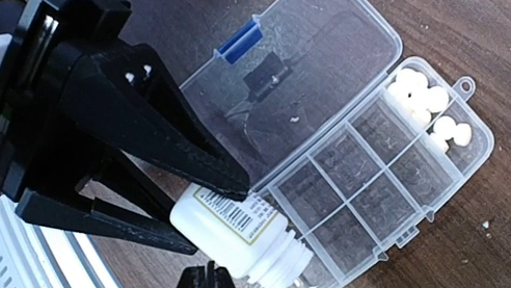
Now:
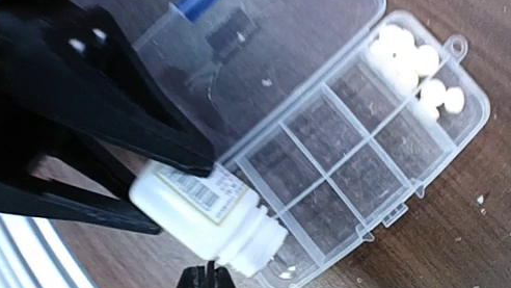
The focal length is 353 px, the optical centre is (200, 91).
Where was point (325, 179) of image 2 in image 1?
[345, 204]
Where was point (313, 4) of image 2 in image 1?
[337, 50]
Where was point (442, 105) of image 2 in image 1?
[452, 139]
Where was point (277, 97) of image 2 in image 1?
[305, 132]
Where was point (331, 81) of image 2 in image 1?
[353, 118]
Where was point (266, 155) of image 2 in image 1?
[294, 184]
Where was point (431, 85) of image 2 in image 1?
[442, 121]
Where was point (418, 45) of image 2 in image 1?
[430, 86]
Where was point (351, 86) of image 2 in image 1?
[371, 123]
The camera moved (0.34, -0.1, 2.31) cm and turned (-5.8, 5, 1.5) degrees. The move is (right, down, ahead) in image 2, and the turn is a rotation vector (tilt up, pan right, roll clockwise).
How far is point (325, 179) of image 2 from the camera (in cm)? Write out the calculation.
In image 1: (345, 204)
Lens distortion: too large to triangulate
Depth ≈ 15.1 cm
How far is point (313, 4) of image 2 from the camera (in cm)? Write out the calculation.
In image 1: (337, 50)
Lens distortion: too large to triangulate
Depth ≈ 16.9 cm
